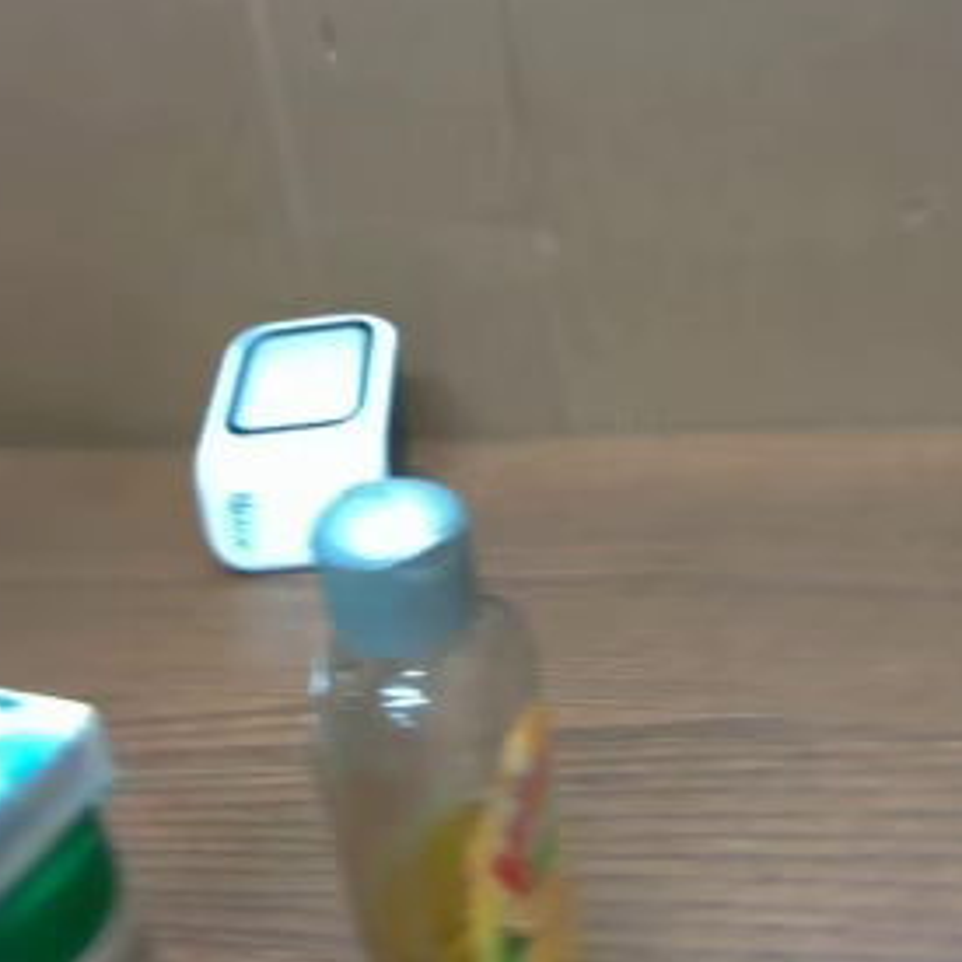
Q: Would the white scanner go between two walls 0.06m apart? (Y/N)
A: N.
Q: Compare the white scanner with the yellow bottle: which one is closer to the camera?
A: The yellow bottle.
Q: What's the 3D distance the white scanner at pixel (299, 432) to the green carton at pixel (15, 876)?
A: Around 0.306m.
